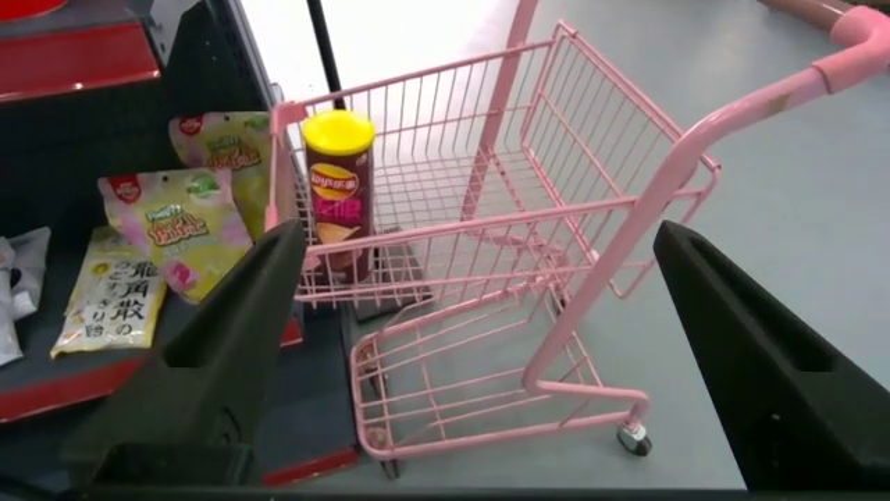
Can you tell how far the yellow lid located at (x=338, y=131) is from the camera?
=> 0.442 metres
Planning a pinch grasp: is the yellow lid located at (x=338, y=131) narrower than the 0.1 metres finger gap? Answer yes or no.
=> yes
